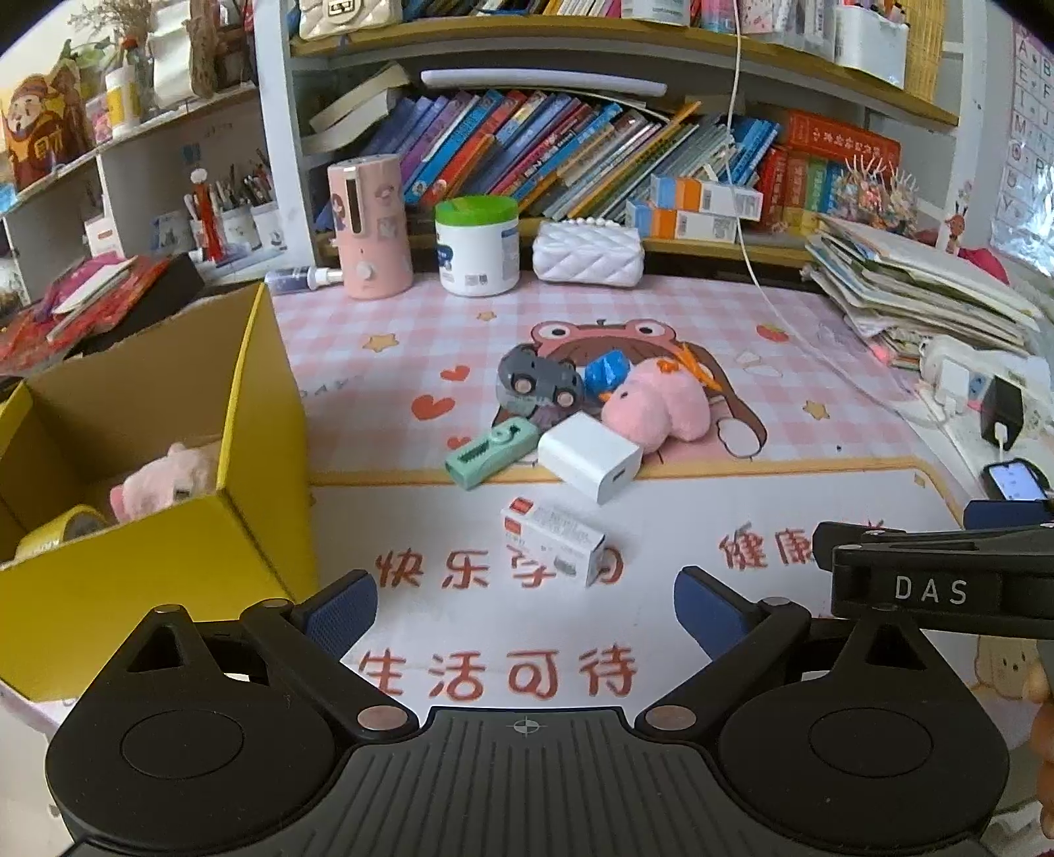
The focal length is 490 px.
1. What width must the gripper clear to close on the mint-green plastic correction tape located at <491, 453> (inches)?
~1.1 inches
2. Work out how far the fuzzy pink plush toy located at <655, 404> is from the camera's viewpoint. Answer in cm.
~31.2 centimetres
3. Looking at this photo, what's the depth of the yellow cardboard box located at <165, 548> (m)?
~0.145 metres
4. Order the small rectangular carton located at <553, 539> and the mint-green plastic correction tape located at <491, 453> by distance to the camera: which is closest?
the small rectangular carton
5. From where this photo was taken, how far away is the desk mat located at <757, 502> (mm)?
~299 millimetres
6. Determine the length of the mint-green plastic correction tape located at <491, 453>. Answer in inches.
~2.7 inches
